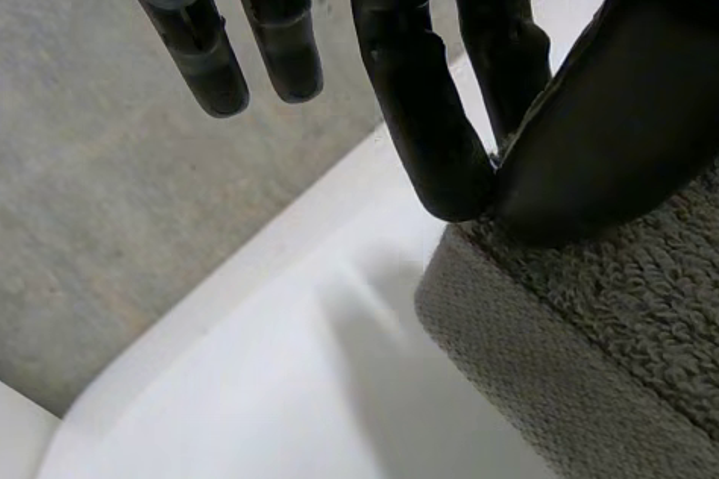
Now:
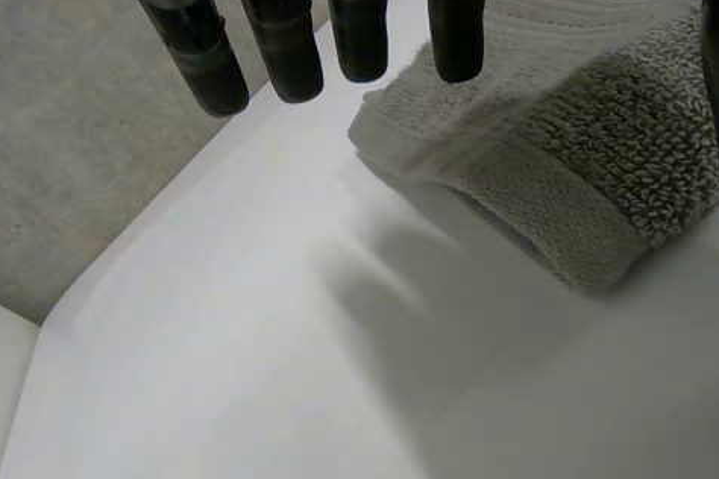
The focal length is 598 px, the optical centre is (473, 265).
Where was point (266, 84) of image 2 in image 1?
[373, 132]
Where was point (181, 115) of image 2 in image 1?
[265, 165]
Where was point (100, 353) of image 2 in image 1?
out of view
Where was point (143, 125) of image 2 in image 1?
[218, 173]
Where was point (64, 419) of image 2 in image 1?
out of view
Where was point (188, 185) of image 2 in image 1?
[267, 257]
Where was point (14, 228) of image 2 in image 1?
[46, 291]
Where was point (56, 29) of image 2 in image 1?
[130, 50]
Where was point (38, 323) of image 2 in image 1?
[59, 414]
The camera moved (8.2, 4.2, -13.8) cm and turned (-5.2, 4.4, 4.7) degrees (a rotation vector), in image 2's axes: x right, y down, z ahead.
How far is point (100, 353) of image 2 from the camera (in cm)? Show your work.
Match in image 1: out of view, so can't triangulate
Depth ≈ 38.2 cm
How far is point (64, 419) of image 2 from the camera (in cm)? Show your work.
Match in image 1: out of view, so can't triangulate
Depth ≈ 34.9 cm
